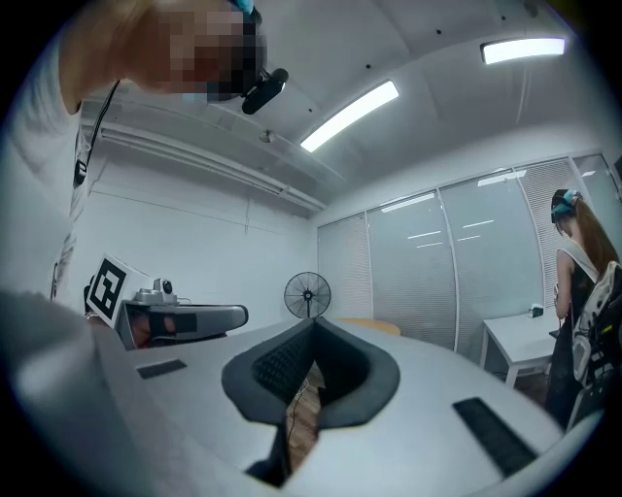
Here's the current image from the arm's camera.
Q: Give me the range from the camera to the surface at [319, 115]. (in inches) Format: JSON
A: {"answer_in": 73.9}
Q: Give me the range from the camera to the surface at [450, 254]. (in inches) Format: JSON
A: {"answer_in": 52.5}
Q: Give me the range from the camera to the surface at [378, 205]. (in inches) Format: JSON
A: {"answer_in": 81.7}
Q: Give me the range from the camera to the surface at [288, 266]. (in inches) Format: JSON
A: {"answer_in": 100.3}
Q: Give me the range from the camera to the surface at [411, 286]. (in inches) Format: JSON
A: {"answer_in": 63.7}
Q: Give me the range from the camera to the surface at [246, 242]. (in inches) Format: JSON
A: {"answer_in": 84.6}
